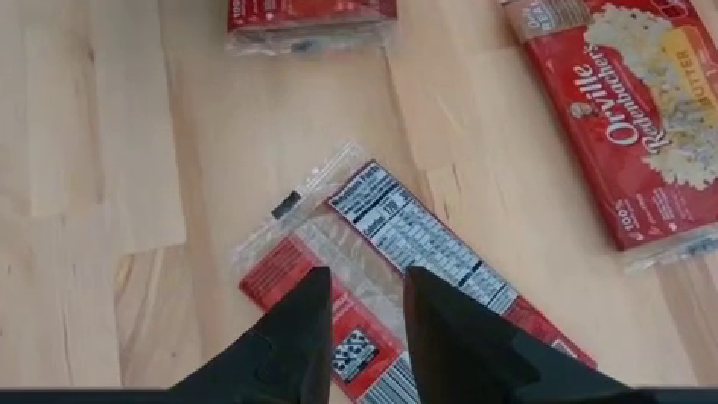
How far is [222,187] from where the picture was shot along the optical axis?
0.284m

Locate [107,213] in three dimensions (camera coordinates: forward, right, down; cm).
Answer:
(27.9, -14.8, 0.7)

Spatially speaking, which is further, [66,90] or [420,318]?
[66,90]

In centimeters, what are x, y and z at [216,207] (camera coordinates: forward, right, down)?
(28.1, -8.3, 0.3)

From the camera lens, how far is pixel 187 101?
0.978 feet

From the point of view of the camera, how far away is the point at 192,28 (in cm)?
31.1

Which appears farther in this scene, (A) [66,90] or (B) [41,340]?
(A) [66,90]

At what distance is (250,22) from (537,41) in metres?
0.171

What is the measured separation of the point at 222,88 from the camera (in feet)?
0.986

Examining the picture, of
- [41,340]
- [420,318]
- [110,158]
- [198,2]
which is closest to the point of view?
[420,318]

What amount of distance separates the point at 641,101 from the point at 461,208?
120 millimetres

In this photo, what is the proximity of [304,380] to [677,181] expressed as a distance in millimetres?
279

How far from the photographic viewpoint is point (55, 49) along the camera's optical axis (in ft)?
1.006

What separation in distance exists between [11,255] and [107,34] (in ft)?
0.497

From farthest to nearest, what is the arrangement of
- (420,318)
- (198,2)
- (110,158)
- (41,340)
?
(198,2), (110,158), (41,340), (420,318)

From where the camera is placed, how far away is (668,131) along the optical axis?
285 mm

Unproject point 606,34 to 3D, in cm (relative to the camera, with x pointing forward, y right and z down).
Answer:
(30.2, 14.7, -10.0)

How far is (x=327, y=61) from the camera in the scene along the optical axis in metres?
0.306

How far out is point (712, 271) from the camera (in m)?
0.276

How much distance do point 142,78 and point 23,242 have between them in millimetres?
121

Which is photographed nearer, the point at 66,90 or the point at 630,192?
the point at 630,192

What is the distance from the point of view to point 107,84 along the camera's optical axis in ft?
0.986

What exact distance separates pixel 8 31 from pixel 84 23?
0.172 feet
